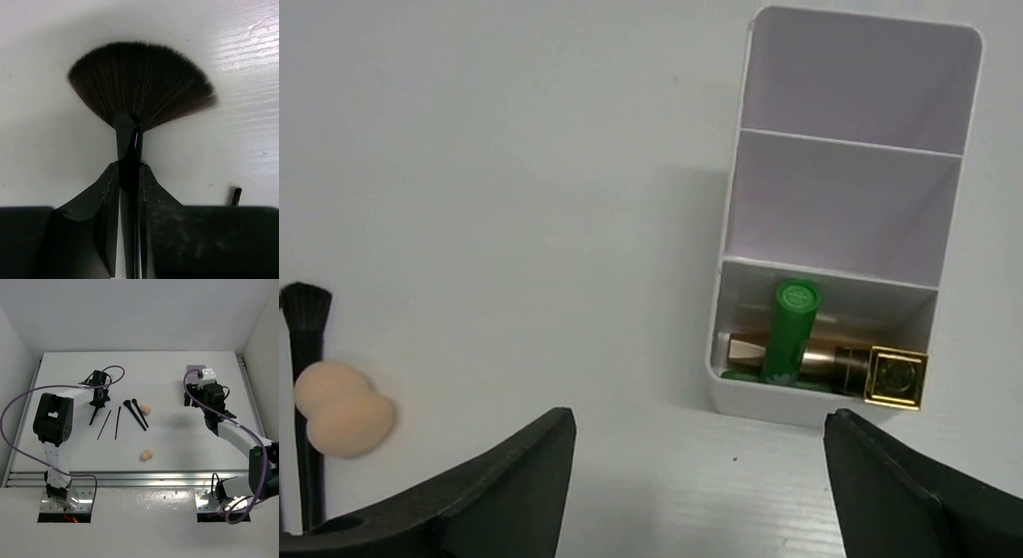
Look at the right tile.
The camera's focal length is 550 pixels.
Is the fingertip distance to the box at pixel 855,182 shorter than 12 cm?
No.
